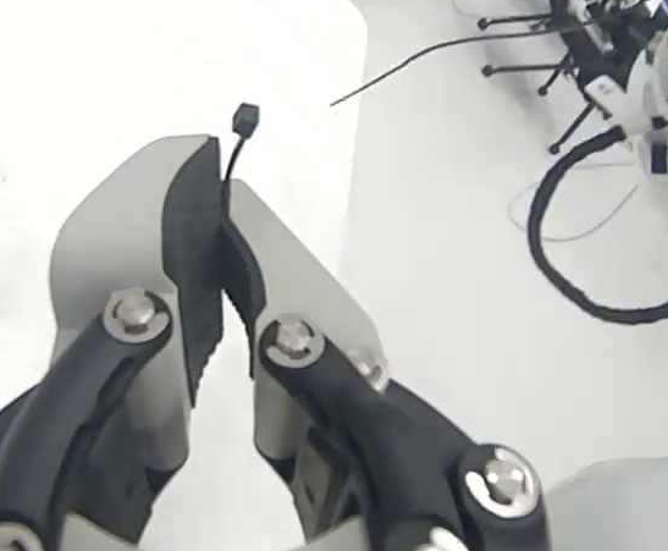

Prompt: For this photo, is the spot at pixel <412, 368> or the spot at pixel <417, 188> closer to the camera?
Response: the spot at pixel <412, 368>

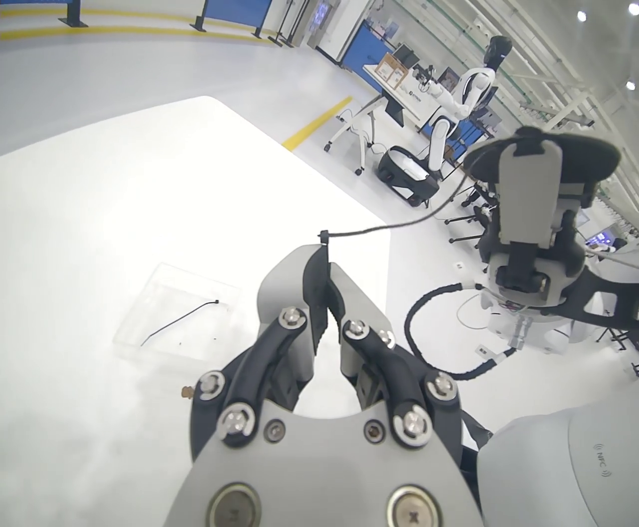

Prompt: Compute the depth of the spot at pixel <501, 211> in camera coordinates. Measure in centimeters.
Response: about 11 cm

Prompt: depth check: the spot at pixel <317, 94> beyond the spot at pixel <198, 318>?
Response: yes

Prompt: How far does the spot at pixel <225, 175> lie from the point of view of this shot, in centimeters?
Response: about 45 cm

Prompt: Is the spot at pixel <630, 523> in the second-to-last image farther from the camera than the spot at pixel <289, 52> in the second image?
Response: no

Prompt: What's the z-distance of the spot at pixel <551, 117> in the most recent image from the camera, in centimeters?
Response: about 454 cm

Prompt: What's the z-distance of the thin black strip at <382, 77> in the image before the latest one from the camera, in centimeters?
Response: about 233 cm

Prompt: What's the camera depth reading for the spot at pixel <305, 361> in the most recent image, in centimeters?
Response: about 9 cm

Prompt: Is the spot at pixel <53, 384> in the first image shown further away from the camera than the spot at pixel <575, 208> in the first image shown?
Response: no

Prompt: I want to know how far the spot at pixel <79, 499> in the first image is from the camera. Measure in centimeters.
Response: about 7 cm

